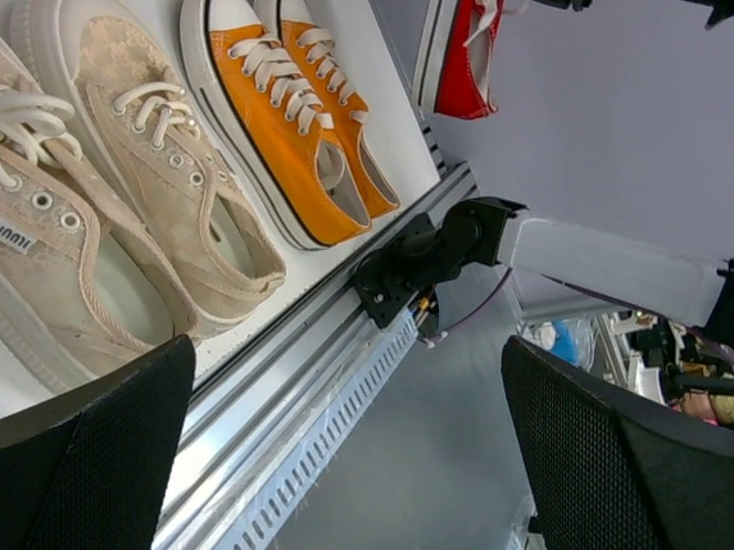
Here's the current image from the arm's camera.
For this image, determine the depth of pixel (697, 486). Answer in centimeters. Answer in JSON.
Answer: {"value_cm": 6.5}
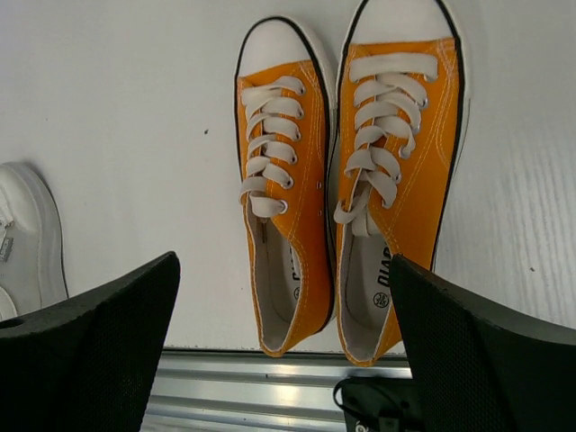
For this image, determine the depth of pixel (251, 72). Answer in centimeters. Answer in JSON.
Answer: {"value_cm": 26.6}
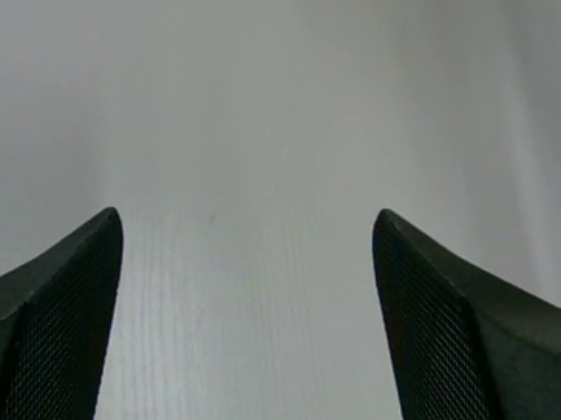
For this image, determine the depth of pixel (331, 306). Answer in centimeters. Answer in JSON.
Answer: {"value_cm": 33.6}
